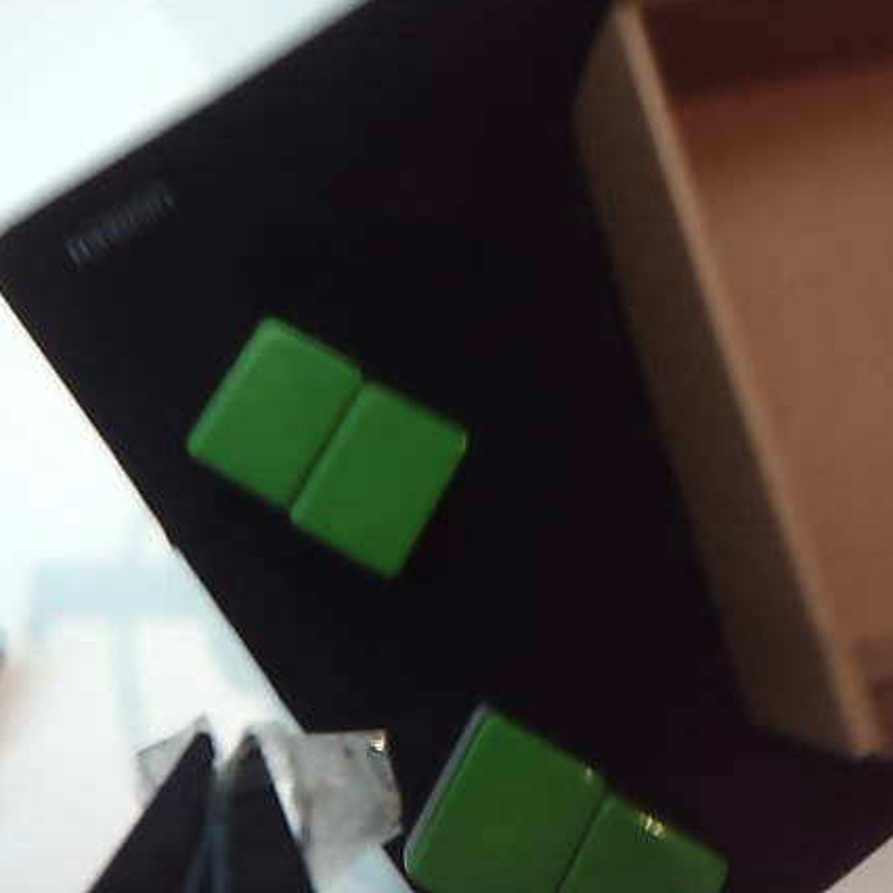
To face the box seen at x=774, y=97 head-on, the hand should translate 14.6cm to the right and 1.7cm up.
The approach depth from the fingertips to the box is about 23.4cm.
